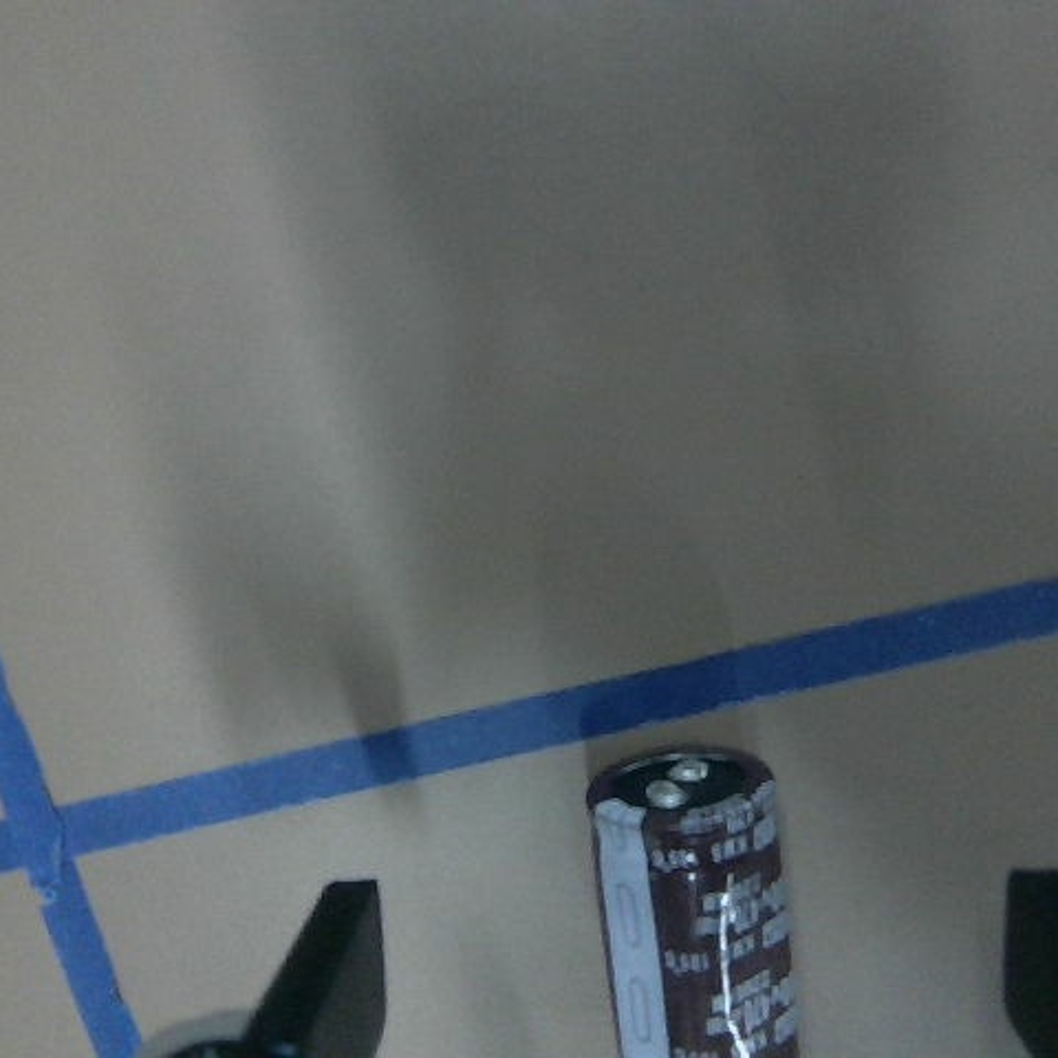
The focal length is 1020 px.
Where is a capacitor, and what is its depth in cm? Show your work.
Position in the image: (695, 909)
Opposite edges: (604, 916), (786, 896)
Size in the image = √((786 − 604)² + (916 − 896)²) = 183 px
Actual size ≈ 2.8 cm
Depth = focal length × actual size ÷ size in the image = 1020 × 2.8 ÷ 183 = 15.6 cm
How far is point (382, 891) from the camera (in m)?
0.18
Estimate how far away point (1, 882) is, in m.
0.19
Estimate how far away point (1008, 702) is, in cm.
17.4
